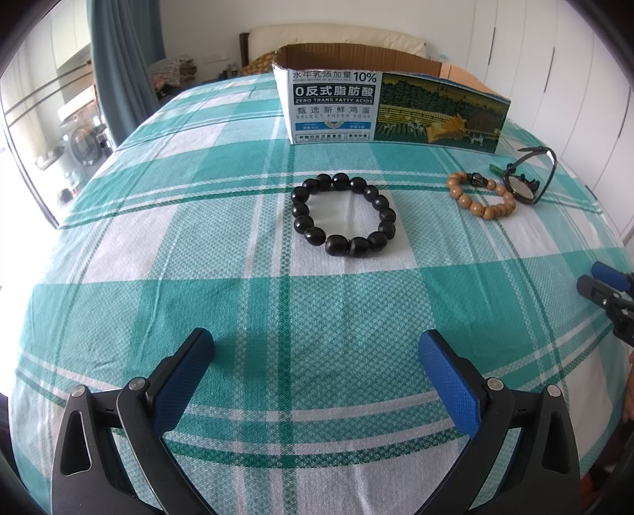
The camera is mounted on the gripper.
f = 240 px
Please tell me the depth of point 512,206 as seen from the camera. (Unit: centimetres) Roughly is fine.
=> 17 cm
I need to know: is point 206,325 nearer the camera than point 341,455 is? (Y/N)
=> N
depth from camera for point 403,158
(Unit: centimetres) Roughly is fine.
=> 21 cm
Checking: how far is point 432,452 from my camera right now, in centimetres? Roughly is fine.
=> 8 cm
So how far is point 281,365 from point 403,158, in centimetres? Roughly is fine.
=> 21 cm
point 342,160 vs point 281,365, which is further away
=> Point 342,160
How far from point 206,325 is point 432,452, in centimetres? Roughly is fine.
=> 13 cm
